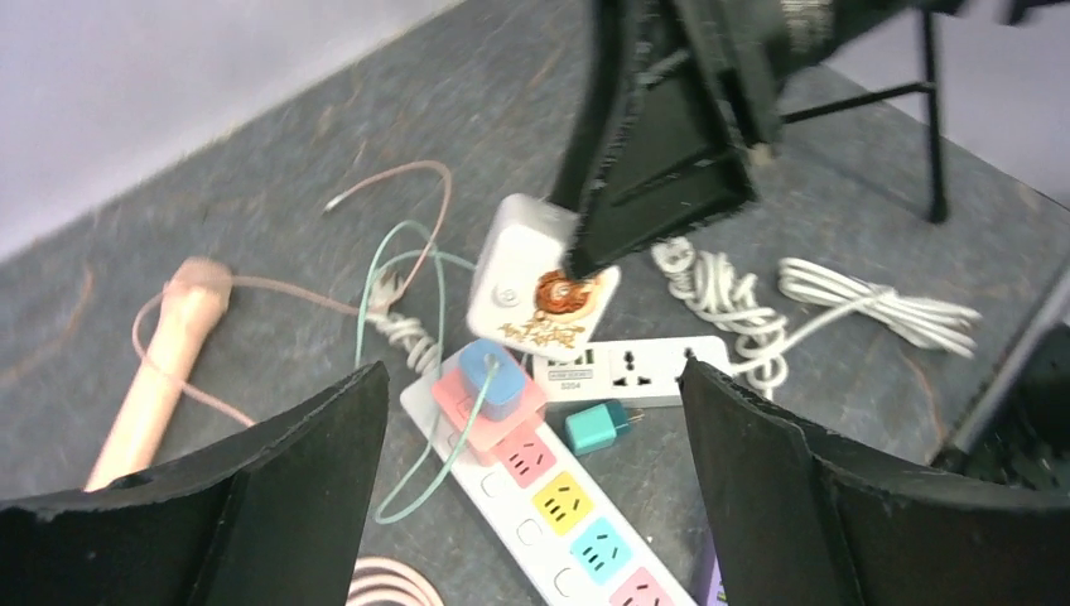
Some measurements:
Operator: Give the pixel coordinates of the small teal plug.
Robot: <596, 426>
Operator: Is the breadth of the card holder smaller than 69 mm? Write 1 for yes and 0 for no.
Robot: I don't see any card holder in this image.
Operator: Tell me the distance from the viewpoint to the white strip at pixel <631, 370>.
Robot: 440 mm
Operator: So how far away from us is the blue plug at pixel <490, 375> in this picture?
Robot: 324 mm
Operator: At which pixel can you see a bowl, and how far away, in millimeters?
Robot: I'd need a view that shows the bowl, and this one doesn't.
